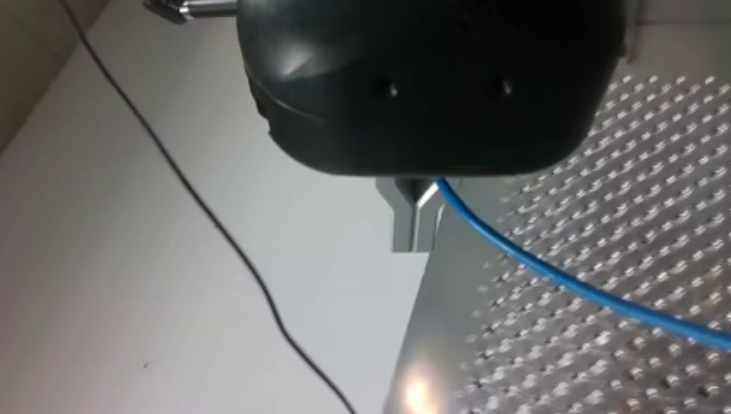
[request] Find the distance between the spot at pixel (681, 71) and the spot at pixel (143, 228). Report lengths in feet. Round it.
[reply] approx 5 feet
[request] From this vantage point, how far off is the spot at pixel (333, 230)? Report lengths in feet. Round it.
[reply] 4 feet.
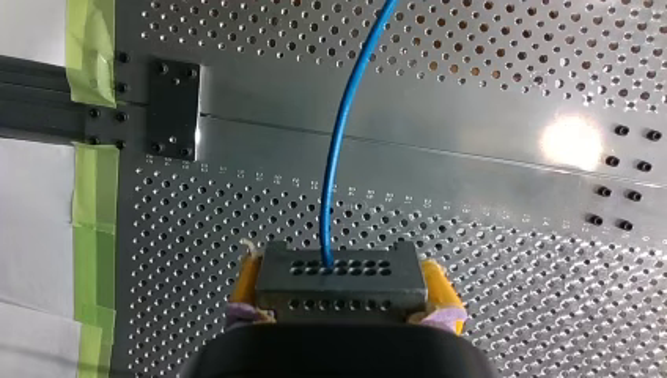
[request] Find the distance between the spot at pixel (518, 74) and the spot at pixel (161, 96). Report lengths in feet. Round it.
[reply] approx 1 foot
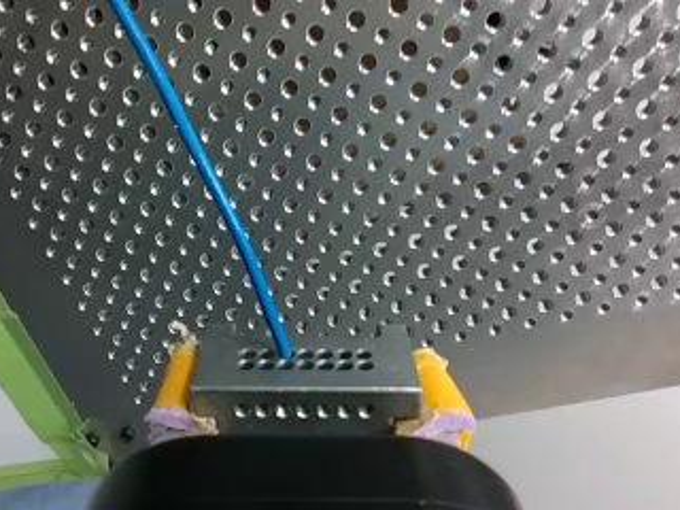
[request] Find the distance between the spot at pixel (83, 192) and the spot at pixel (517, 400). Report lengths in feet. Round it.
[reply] approx 1 foot
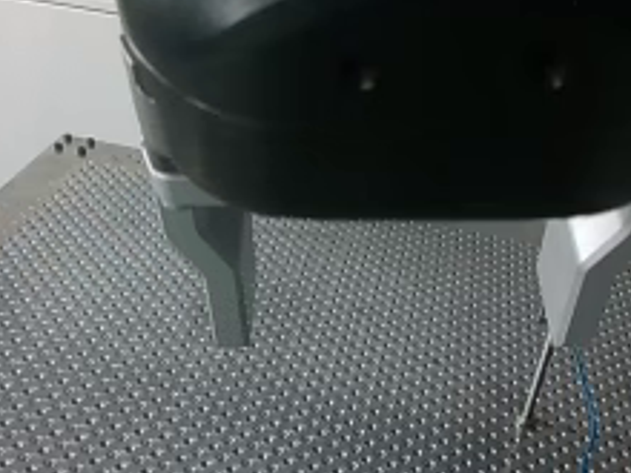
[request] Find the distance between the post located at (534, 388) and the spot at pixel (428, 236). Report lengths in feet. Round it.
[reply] approx 1 foot
